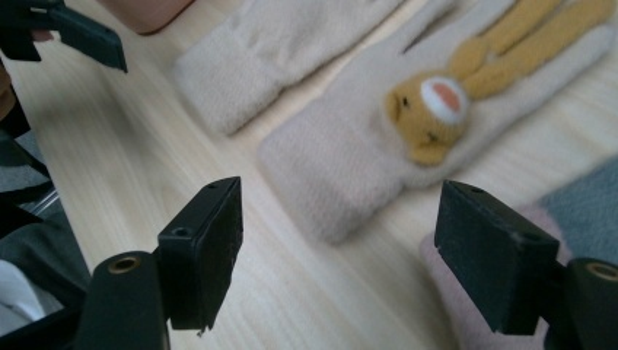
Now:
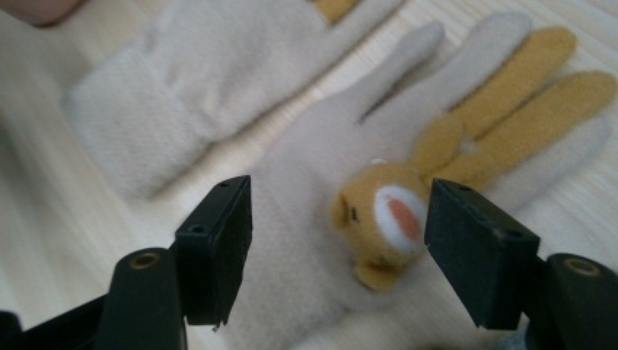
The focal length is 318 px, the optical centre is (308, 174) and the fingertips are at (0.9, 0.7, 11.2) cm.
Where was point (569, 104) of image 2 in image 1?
[576, 19]
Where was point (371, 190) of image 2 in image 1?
[417, 83]
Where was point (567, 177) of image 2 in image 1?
[585, 77]
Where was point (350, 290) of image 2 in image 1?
[406, 170]
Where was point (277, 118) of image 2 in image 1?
[333, 69]
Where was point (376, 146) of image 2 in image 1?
[417, 65]
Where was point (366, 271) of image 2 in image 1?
[418, 152]
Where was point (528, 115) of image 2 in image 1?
[542, 32]
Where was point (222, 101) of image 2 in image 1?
[291, 56]
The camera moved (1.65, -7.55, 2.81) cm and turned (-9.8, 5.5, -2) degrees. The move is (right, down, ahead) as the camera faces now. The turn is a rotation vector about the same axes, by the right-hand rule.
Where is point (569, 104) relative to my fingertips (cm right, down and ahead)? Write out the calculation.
Match in image 1: (576, 19)
Lens distortion: small
Corrected for the turn = (576, 19) rotated by (9.8, -5.5, 2) degrees = (556, -30)
Shift in y = -30 − 104 = -134 px
Pixels from centre = -30 − 174 = -204 px
Depth = (focal length × move down − pixels from centre × move ahead) / shift = (318 × (-7.55) − (-204) × 2.81) / (-134) = (-2400.9 − (-573.24)) / (-134) = -1827.66 / (-134) = 13.6 cm
Right of the camera ≈ 11.3 cm
Down from the camera ≈ -3.1 cm
From the fingertips = (right, down, depth) − fingertips = (11.3, -3.1, 13.6) − (0.9, 0.7, 11.2) = (10.4, -3.8, 2.4) cm
Between the fingers? no
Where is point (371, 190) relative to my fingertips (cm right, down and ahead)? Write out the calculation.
Match in image 1: (417, 83)
Lens distortion: small
Corrected for the turn = (417, 83) rotated by (9.8, -5.5, 2) degrees = (394, 28)
Shift in y = 28 − 190 = -162 px
Pixels from centre = 28 − 174 = -146 px
Depth = (focal length × move down − pixels from centre × move ahead) / shift = (318 × (-7.55) − (-146) × 2.81) / (-162) = (-2400.9 − (-410.26)) / (-162) = -1990.64 / (-162) = 12.3 cm
Right of the camera = (x − centre x) × depth / focal length = (371 − 308) × 12.3 / 318 = 2.4 cm
Down from the camera = (y − centre y) × depth / focal length = (190 − 174) × 12.3 / 318 = 0.6 cm
From the fingertips = (right, down, depth) − fingertips = (2.4, 0.6, 12.3) − (0.9, 0.7, 11.2) = (1.5, -0.1, 1.1) cm
Between the fingers? maybe
